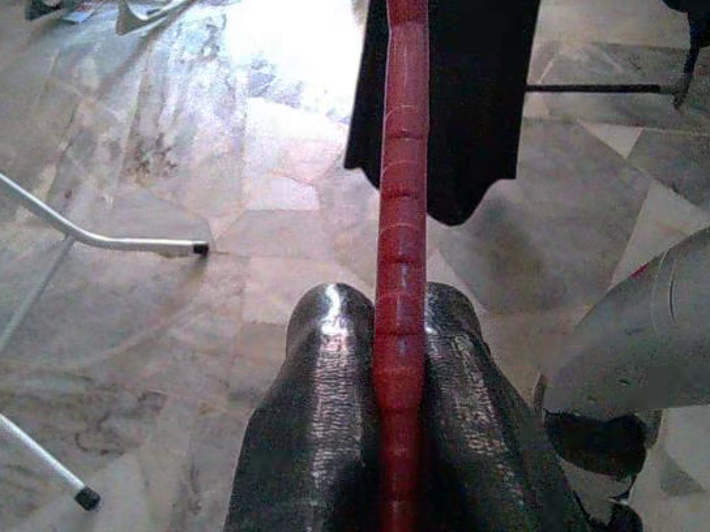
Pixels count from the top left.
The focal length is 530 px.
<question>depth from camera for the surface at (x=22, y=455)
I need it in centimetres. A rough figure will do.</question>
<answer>85 centimetres</answer>
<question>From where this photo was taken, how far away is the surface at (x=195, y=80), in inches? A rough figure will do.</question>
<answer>55 inches</answer>
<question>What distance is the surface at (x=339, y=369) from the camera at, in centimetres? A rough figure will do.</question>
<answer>6 centimetres</answer>
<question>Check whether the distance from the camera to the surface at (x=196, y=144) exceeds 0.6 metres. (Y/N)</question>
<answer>Y</answer>
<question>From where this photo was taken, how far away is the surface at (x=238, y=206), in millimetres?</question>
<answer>1114 millimetres</answer>
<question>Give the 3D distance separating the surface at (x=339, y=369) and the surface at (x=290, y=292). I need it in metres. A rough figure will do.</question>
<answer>0.92 metres</answer>
